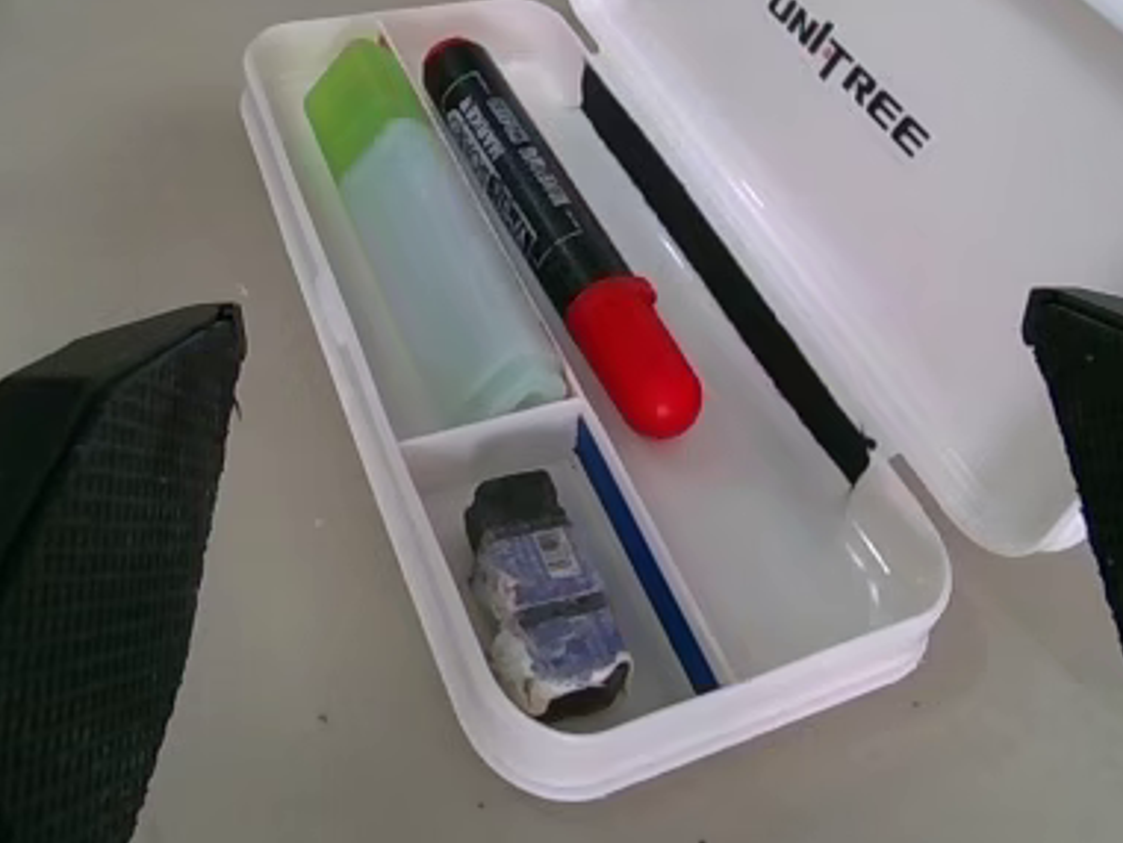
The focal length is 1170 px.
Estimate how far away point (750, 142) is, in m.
0.257
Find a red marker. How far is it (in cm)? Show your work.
Pixel: (605, 305)
Endpoints: (529, 258), (594, 217)
Apparent span = sqrt((594 - 529)^2 + (258 - 217)^2) = 77 px
Real span: about 1.6 cm
Distance from the camera = focal length * real span / apparent span = 1170 * 1.6 / 77 = 24.3 cm
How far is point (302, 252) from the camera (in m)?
0.254
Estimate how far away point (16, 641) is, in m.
0.061
